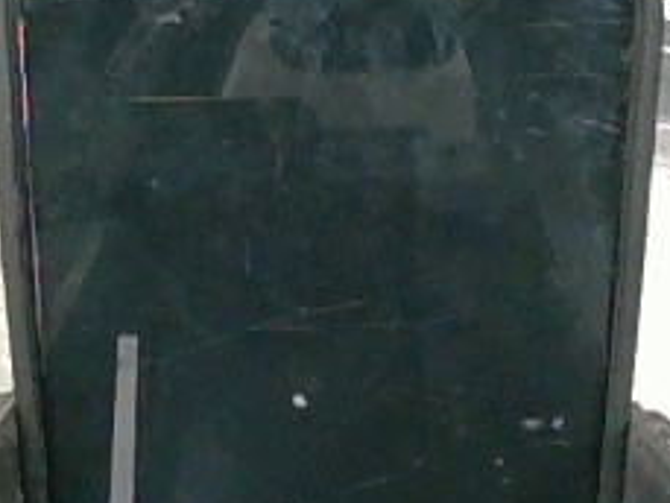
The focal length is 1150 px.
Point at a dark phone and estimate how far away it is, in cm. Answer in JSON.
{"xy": [326, 130], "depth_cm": 12.8}
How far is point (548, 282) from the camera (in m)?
0.133
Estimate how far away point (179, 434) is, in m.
0.137
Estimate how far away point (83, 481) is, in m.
0.138
